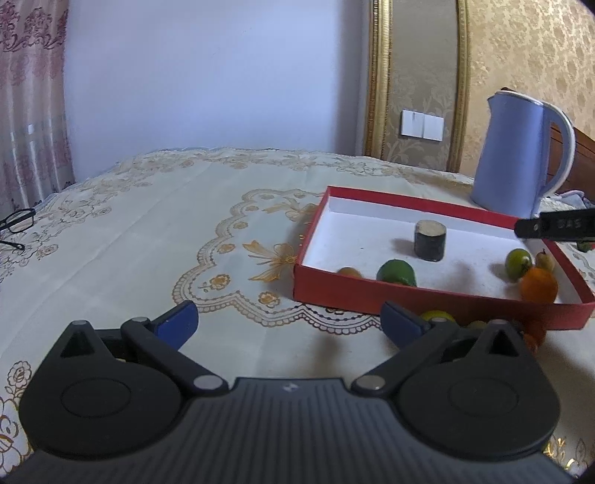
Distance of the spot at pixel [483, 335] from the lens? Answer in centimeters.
7.0

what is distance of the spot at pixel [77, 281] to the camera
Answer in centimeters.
20.4

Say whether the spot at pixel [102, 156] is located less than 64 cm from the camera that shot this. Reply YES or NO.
NO

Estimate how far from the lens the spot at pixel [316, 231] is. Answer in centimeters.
27.8

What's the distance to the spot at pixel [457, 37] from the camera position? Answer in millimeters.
672

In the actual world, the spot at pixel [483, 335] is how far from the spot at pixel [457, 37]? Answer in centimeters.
110.2

